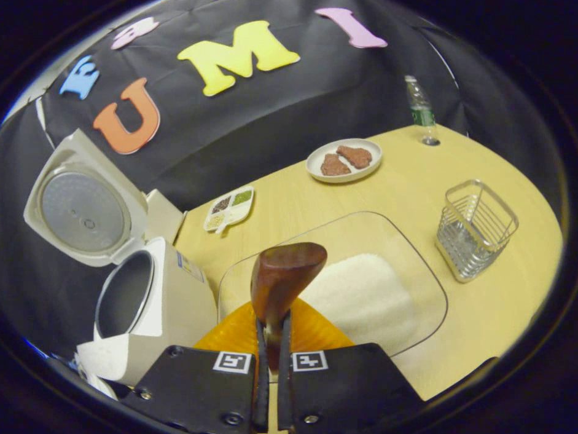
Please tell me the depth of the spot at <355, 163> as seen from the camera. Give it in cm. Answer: Estimated at 45.5 cm.
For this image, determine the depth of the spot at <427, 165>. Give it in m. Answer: The depth is 0.356 m.
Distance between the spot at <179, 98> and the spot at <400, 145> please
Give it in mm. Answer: The distance is about 726 mm.
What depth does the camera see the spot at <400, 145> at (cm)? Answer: Looks like 45.5 cm.
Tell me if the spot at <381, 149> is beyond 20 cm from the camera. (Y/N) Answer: Y.
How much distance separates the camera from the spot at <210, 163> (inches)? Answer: 25.6 in or so.
